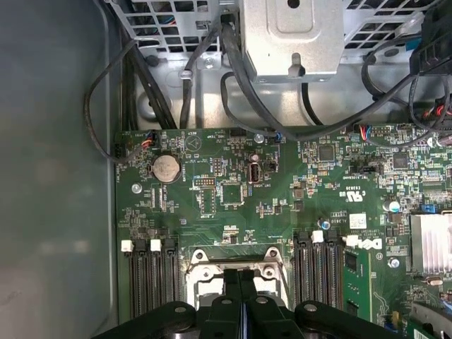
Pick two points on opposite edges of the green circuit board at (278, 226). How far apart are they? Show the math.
Physical span ≈ 22.5 cm
Endpoints: (116, 224), (409, 228)
Apparent span = √((409 - 116)² + (228 - 224)²) = 293 px
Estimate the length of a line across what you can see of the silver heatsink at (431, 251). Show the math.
Physical span ≈ 4.2 cm
Endpoints: (431, 215), (431, 272)
Apparent span = 272 - 215 = 57 px
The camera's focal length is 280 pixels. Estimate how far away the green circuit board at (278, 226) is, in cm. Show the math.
Distance from the camera = focal length · physical span / apparent span = 280 · 22.5 / 293 = 21.5 cm
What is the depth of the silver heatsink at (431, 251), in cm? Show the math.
Distance from the camera = focal length · physical span / apparent span = 280 · 4.2 / 57 = 20.6 cm
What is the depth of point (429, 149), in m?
0.216
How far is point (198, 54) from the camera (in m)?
0.215
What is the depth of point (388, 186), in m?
0.215
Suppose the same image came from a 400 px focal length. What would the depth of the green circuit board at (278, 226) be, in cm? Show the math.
Distance from the camera = focal length · physical span / apparent span = 400 · 22.5 / 293 = 30.7 cm
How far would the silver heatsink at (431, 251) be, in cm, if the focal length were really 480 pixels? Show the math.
Distance from the camera = focal length · physical span / apparent span = 480 · 4.2 / 57 = 35.4 cm
